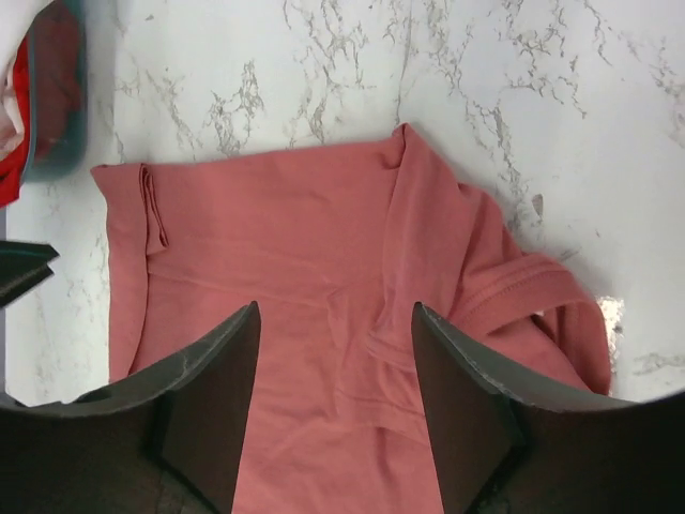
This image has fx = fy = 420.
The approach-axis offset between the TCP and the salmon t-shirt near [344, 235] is 16 cm.
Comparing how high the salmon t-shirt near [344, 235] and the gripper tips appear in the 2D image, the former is higher.
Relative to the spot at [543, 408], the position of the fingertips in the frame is higher.
